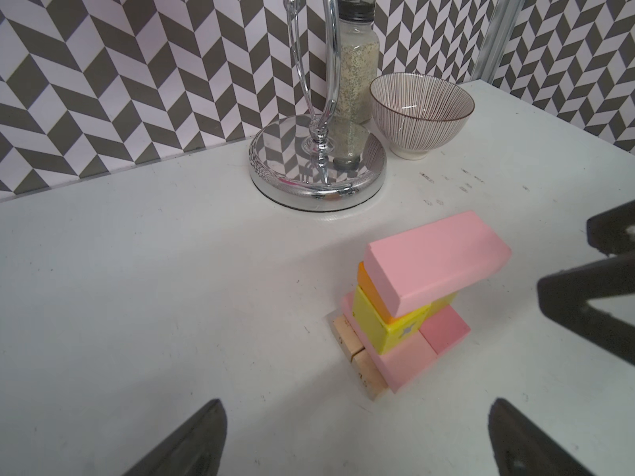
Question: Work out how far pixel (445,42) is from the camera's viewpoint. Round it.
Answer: Approx. 48 centimetres.

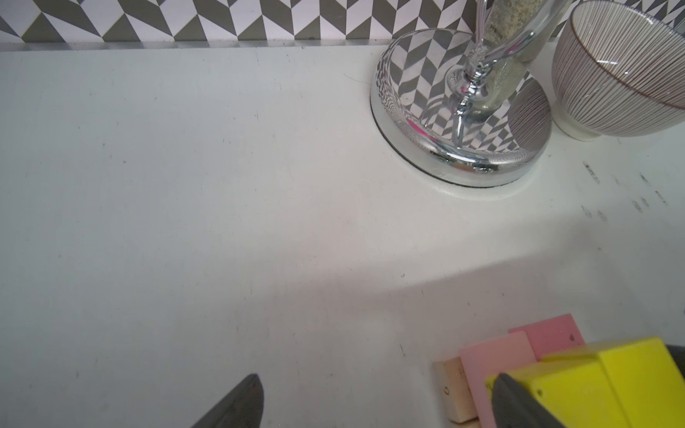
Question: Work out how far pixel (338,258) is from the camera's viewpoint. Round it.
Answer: Approx. 16 centimetres.

